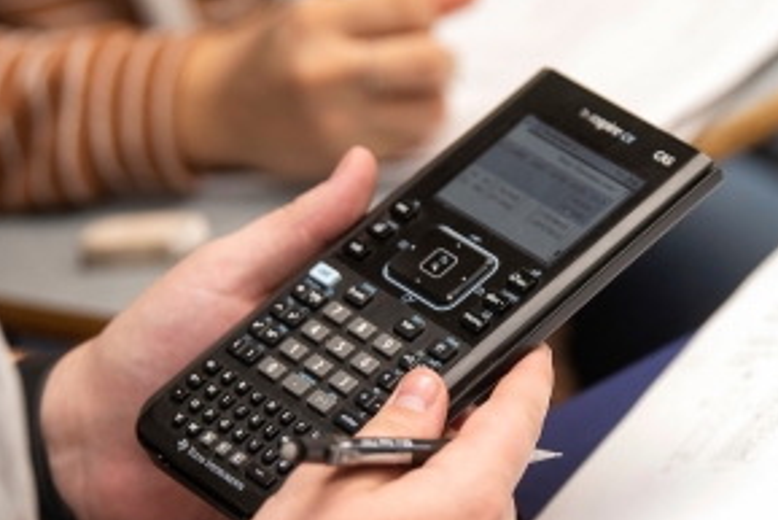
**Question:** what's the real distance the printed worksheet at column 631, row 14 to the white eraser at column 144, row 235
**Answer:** My estimate is 25.2 cm.

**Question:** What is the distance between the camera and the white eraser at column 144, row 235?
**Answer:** Roughly 91.2 cm.

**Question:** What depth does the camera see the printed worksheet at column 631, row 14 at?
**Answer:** I'd say 100.7 cm.

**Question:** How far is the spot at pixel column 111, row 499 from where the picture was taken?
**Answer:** 75.9 cm or so.

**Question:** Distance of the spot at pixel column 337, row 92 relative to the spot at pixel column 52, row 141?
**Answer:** Close to 14.1 cm.

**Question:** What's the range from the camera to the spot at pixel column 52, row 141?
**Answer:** It's 97.2 cm away.

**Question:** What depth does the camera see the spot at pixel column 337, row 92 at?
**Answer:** It's about 93.5 cm away.

